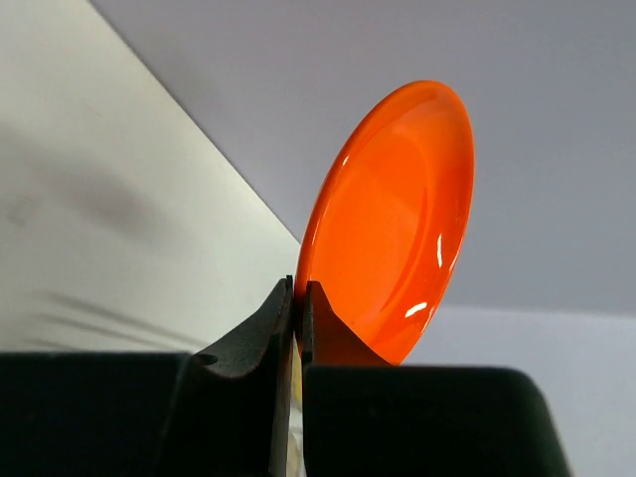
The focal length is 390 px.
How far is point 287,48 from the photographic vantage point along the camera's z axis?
311 millimetres

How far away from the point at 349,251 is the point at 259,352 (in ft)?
0.36

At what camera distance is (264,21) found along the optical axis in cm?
29.2

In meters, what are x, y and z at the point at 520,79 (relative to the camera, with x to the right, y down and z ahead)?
(0.159, -0.126, 0.301)

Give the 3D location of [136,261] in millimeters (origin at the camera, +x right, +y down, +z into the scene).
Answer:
(-161, 19, 347)

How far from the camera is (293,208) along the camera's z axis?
1.889ft

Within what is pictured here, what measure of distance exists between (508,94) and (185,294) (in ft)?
1.17

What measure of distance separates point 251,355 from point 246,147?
40.2cm

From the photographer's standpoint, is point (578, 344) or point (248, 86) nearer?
point (248, 86)

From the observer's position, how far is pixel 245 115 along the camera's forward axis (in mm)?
400

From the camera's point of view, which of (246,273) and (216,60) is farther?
(246,273)

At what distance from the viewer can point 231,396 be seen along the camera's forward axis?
45 mm

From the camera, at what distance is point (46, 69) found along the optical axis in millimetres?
266

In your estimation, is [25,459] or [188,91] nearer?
[25,459]

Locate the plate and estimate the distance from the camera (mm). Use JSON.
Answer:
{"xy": [393, 224], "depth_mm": 206}

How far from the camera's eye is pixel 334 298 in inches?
7.28

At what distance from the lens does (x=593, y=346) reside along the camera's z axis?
88.4cm

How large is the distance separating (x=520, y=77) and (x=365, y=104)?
12.7 cm
